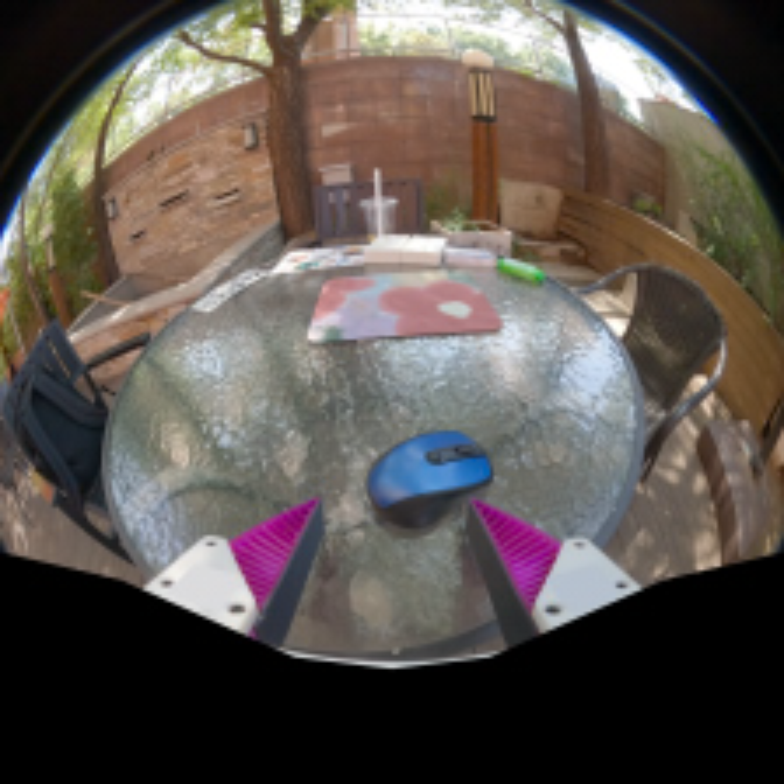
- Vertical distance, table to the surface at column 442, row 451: 24 mm.
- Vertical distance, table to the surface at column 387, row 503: 17 mm.
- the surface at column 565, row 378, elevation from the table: 0 mm.
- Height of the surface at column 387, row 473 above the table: 24 mm.
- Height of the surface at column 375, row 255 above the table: 19 mm.
